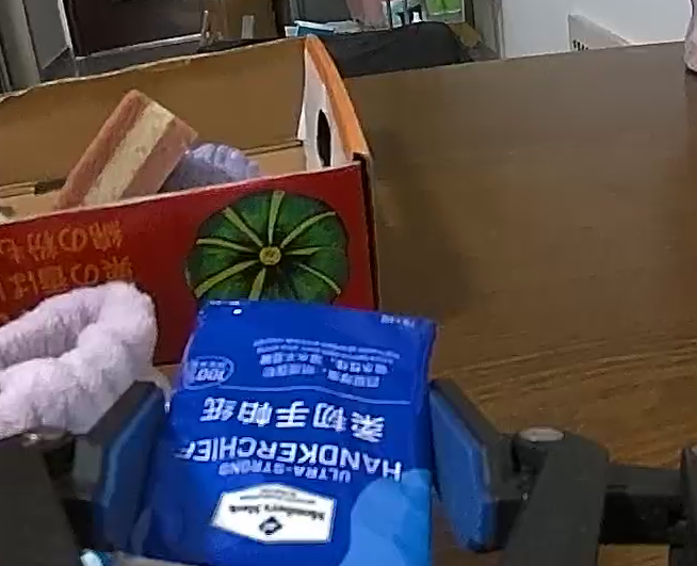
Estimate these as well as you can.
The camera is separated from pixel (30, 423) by 7 in.
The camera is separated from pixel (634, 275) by 12 in.
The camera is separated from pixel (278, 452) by 5 in.
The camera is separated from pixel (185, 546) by 4 in.
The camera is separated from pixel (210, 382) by 6 in.
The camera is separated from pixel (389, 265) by 14 in.
